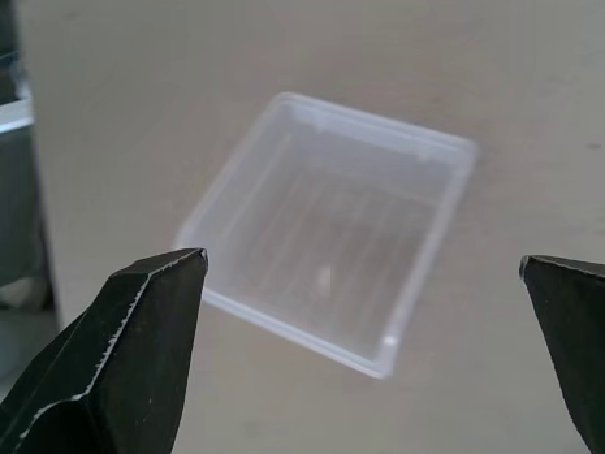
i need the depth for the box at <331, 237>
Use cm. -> 26.4 centimetres from the camera.
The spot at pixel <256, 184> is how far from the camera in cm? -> It's about 28.6 centimetres away.
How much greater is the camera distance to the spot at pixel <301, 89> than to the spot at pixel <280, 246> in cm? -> Looks like 4.8 centimetres.
